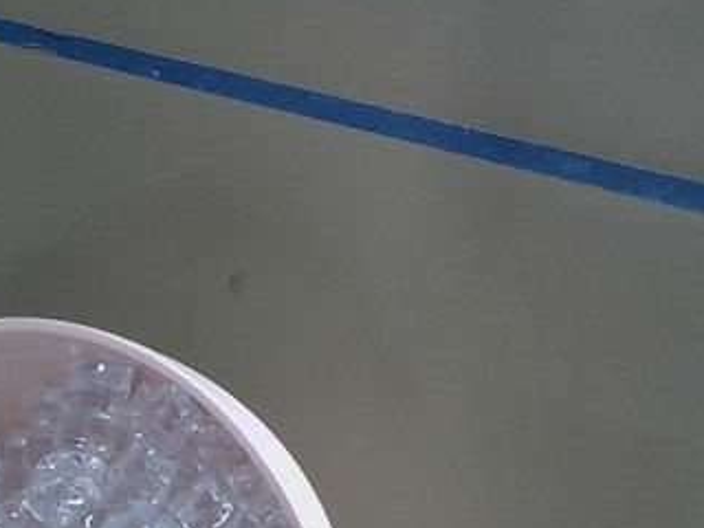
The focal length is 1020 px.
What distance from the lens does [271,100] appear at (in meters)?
0.389

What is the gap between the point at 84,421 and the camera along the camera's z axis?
0.353 metres

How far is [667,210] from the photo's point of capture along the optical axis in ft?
1.130

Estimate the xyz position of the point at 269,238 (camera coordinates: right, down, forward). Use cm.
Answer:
(-3.1, -1.0, 38.5)

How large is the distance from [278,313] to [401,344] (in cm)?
4.8

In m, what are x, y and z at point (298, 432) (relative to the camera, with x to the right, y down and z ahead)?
(-0.019, 0.061, 0.377)

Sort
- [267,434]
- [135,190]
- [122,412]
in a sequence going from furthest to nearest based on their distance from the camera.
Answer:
[135,190] → [122,412] → [267,434]

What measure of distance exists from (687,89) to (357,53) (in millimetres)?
121

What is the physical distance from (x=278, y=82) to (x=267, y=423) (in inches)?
5.05

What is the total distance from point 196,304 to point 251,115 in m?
0.075

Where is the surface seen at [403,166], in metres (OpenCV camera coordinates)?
(0.019, -0.036, 0.372)

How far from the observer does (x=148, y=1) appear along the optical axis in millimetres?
406

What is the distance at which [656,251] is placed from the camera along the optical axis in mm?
345

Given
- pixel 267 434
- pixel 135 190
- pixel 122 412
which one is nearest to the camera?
pixel 267 434

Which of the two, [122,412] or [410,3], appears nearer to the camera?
[122,412]

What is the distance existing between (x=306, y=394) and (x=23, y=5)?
20.2cm

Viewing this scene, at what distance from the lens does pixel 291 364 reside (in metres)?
0.380

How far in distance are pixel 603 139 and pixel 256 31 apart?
140 millimetres

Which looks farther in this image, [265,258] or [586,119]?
[265,258]

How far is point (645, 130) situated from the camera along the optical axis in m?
0.348

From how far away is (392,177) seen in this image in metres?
0.373

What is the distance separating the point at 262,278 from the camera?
385 mm

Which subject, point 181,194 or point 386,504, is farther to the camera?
point 181,194
